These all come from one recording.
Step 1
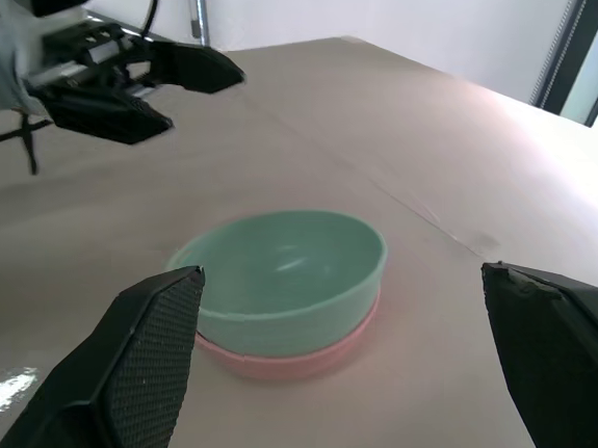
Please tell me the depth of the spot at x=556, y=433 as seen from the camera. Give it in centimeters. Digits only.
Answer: 6.9
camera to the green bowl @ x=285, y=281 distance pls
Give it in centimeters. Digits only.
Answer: 29.9
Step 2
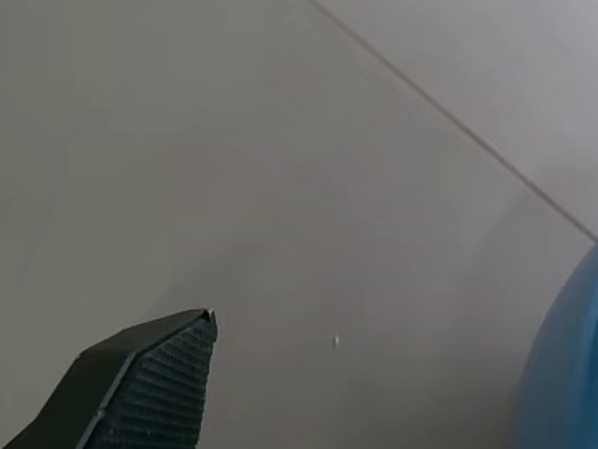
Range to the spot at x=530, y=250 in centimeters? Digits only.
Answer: 16.8
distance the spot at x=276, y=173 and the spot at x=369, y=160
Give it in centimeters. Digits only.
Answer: 2.6
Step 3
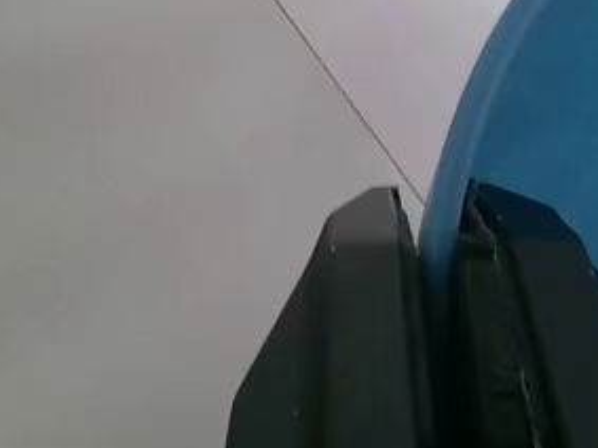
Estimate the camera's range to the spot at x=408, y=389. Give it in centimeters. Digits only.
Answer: 6.4
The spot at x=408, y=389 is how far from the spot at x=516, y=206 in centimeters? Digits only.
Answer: 2.5
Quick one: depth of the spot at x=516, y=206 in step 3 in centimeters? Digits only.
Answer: 8.0
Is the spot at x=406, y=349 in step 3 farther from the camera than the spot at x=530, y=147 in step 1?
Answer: no
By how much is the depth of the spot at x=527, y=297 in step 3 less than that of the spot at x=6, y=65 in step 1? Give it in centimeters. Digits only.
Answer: 18.7
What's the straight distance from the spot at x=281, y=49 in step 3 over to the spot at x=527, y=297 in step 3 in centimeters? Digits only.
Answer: 16.6
